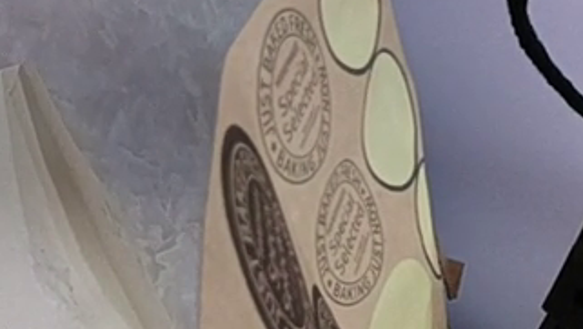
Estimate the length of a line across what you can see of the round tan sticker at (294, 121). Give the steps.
True size ≈ 2.3 cm
Opposite edges: (294, 11), (294, 182)
Size in the image = 182 − 11 = 171 px
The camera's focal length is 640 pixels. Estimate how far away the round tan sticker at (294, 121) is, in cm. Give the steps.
Distance from the camera = focal length × true size / size in the image = 640 × 2.3 / 171 = 8.6 cm
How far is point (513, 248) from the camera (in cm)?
74.7
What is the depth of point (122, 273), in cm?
35.3
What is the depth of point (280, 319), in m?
0.068
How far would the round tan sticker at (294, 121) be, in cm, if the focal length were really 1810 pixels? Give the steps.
Distance from the camera = focal length × true size / size in the image = 1810 × 2.3 / 171 = 24.3 cm
